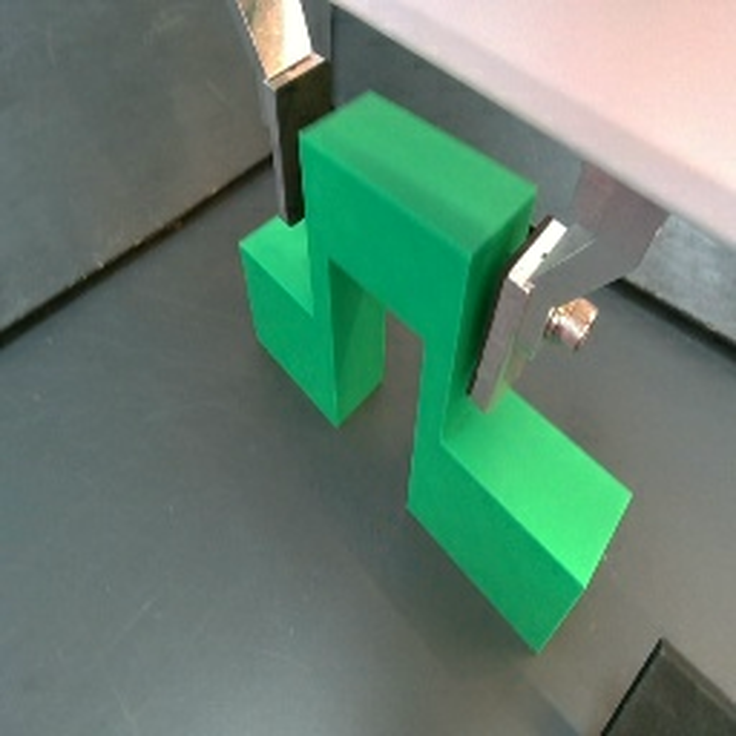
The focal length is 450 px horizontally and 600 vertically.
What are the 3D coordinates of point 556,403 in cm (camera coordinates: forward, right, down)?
(20.7, 9.1, 1.1)

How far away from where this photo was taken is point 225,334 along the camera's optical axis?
230 millimetres

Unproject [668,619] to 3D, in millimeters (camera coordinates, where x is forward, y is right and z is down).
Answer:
(158, 110, 66)

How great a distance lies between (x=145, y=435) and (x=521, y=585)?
160 millimetres

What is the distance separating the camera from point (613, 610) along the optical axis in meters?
0.160

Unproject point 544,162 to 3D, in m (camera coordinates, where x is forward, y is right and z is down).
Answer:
(0.260, 0.108, -0.091)

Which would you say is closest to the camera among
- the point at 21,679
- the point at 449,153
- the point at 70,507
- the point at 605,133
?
the point at 605,133

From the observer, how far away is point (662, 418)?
0.665 feet

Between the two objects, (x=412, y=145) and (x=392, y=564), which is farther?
(x=392, y=564)

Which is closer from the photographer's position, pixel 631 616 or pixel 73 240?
pixel 631 616

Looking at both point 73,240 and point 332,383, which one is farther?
point 73,240

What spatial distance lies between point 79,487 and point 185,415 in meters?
0.047

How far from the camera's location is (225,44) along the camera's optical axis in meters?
0.287

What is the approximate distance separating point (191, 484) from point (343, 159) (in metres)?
0.121

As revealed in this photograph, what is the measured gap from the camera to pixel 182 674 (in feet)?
0.492

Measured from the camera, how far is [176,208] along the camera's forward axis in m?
0.272

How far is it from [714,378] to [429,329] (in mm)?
178

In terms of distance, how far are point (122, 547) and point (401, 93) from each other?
267 millimetres

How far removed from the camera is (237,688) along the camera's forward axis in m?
0.148

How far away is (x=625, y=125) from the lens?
6.0 centimetres

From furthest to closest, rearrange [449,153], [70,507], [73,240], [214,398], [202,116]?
[202,116]
[73,240]
[214,398]
[70,507]
[449,153]

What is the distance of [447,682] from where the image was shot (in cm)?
14.9

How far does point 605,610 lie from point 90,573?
0.189 meters
